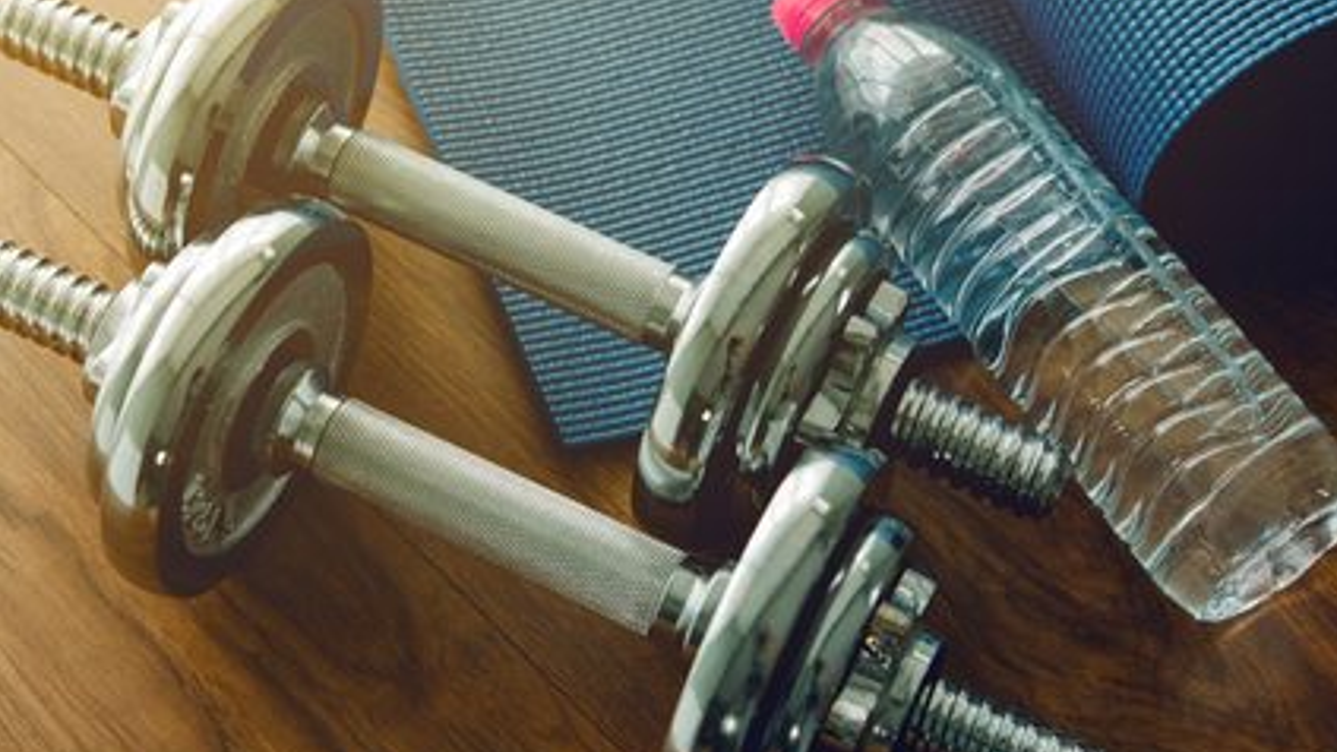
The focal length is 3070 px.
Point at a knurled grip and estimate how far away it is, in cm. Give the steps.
Position in the image: (494, 513)
Edge pixels: (320, 431), (662, 595)
Span in the image = sqrt((662 - 320)^2 + (595 - 431)^2) = 379 px
Physical span ≈ 10.5 cm
Depth = focal length * physical span / span in the image = 3070 * 10.5 / 379 = 85.1 cm
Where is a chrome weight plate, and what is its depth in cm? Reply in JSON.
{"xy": [753, 652], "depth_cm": 78.2}
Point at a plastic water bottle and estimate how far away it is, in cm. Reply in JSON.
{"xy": [1076, 304], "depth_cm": 95.2}
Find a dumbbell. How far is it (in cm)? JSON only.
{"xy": [744, 624], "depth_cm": 78.3}
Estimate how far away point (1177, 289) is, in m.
0.930
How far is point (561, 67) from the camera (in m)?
1.005
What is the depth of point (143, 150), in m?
0.867
